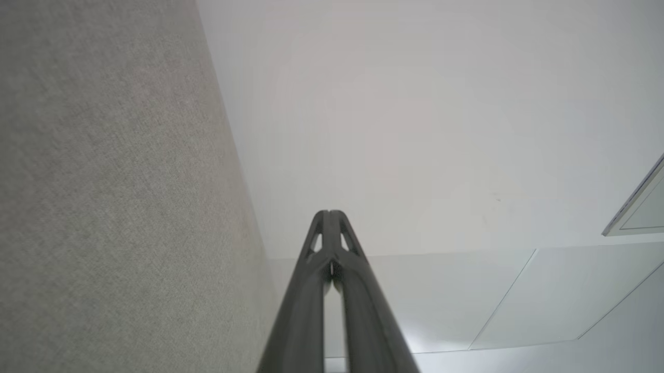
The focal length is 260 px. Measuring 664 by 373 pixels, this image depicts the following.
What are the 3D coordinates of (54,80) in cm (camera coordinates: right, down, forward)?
(-14.7, -5.2, 12.8)

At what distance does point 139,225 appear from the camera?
18.3 cm

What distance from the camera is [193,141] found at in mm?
266

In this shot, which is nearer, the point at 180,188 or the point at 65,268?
the point at 65,268

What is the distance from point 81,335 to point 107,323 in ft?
0.054

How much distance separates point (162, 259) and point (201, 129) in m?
0.147

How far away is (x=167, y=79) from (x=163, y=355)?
0.241m

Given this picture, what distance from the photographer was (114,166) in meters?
0.165

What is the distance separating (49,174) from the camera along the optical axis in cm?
12.4

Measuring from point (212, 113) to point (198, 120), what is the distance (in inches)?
1.91

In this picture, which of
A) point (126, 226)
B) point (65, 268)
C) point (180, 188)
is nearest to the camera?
point (65, 268)

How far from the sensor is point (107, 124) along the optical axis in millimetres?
161

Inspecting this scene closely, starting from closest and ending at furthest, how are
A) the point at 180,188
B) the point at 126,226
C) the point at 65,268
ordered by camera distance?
1. the point at 65,268
2. the point at 126,226
3. the point at 180,188

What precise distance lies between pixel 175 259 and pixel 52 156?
129 mm

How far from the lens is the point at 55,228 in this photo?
0.415ft

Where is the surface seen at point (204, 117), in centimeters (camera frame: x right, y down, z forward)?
(-14.8, -7.1, 29.9)

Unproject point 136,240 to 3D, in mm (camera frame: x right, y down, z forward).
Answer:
(-140, 46, 180)

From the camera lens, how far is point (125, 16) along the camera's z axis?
0.180 m

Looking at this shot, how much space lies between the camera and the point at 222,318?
31.1 cm

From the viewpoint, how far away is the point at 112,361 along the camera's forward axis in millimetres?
157

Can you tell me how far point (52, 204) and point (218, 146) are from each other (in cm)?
21.6

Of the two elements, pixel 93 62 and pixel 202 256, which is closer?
pixel 93 62

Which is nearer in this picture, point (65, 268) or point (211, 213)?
point (65, 268)
